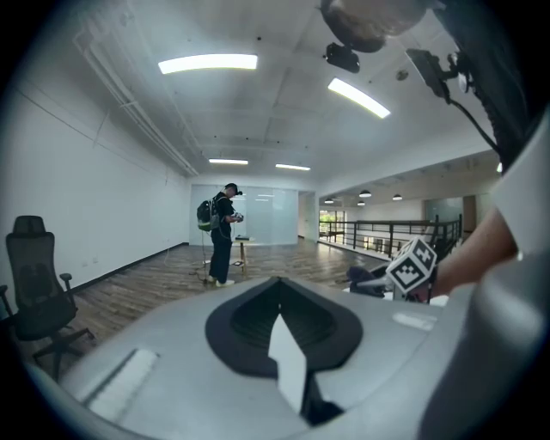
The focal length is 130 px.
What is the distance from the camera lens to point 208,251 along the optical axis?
3.511m

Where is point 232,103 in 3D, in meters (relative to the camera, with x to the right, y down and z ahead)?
(-0.969, -2.542, 2.322)

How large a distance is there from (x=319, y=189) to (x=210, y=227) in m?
4.962

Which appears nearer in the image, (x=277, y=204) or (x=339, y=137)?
(x=339, y=137)

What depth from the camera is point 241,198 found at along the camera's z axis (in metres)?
4.633

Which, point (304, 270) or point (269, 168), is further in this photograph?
point (269, 168)

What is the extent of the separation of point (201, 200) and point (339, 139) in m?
5.031

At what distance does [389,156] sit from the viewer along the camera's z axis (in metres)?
2.353

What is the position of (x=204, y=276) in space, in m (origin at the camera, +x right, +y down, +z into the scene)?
(-1.237, 1.055, 1.978)

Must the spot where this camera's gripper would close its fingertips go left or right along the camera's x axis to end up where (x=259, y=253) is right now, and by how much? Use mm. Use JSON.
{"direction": "left", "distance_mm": 490}

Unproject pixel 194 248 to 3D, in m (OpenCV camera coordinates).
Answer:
(-2.573, 1.057, 3.700)

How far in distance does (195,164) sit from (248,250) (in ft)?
11.787

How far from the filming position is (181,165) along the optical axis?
3210mm

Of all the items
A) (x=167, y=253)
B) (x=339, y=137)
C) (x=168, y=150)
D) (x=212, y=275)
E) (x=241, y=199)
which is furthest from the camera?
(x=241, y=199)

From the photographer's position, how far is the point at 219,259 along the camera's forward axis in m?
1.739

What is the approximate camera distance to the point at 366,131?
9.104ft

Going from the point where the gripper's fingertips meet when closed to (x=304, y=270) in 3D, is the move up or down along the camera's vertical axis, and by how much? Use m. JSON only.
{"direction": "down", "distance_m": 1.054}

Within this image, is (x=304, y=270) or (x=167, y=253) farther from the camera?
(x=167, y=253)

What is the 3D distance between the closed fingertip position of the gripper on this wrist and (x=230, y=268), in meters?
2.721

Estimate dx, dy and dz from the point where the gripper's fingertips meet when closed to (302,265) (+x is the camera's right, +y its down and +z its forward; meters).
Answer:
(0.600, 1.058, 2.621)

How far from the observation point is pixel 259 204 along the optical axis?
15.786 ft

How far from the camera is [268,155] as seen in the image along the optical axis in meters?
4.556

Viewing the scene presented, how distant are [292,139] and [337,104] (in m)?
1.744

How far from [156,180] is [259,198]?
130.95 inches

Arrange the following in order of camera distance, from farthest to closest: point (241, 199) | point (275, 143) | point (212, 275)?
point (241, 199) > point (275, 143) > point (212, 275)

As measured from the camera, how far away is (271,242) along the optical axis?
16.027 feet

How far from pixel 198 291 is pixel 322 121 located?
444.7 centimetres
